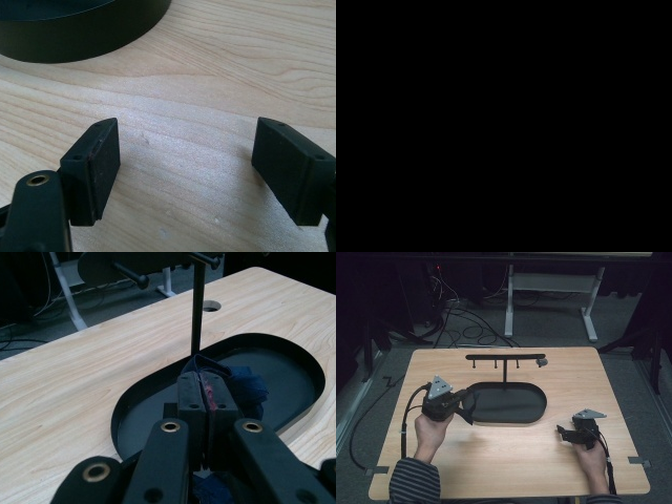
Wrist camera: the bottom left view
Camera-wise, the dark blue cloth seen at 246,382 or pixel 172,287, which is closer? Answer: dark blue cloth seen at 246,382
Give me the depth of pixel 244,327. Give it in mm. Answer: 424
camera to pixel 21,444 distance pls
Give it in mm. Answer: 282
How far into the scene is pixel 139,395, counting from the camera (mm)? Answer: 312
Which of the two, pixel 240,349 or pixel 25,461, is further from the camera? Answer: pixel 240,349
What's the z-distance of pixel 43,430 from the camera (mm)? Answer: 294
What's the spatial distance between pixel 43,430 and the dark blue cloth seen at 246,382 (mm)? Answer: 268
